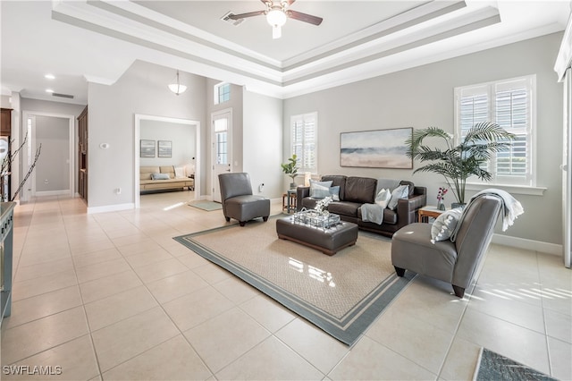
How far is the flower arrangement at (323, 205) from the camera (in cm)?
377.7
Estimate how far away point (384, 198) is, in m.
4.406
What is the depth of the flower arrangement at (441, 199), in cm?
412.1
